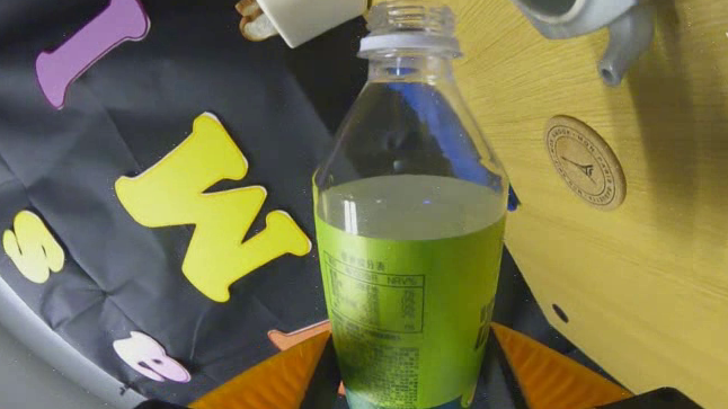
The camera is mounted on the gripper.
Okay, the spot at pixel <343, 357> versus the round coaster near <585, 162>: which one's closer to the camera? spot at pixel <343, 357>
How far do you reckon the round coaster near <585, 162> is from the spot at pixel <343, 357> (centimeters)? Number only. 23.6
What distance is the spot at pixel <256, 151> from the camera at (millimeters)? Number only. 617
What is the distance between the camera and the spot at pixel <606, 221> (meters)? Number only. 0.260
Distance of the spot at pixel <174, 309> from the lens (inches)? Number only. 28.8
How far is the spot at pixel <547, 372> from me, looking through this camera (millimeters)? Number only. 94
